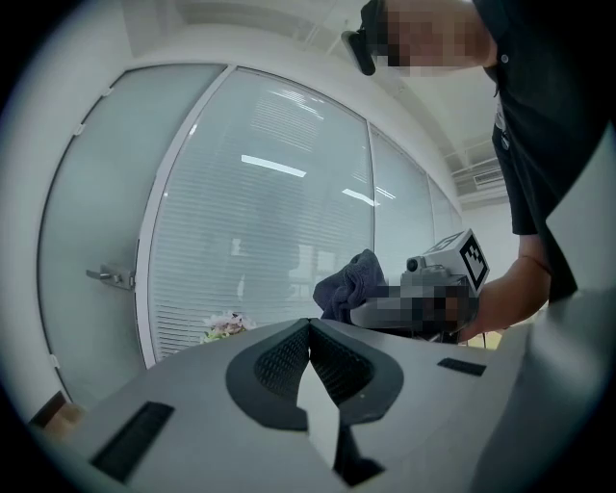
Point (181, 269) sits 0.439 m from the camera.
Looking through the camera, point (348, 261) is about 0.749 m away.
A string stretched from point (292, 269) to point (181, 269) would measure 0.440 m.
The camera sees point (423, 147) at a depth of 1.416 m.
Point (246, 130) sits 0.554 m from the camera.
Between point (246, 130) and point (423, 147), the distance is 2.174 m.
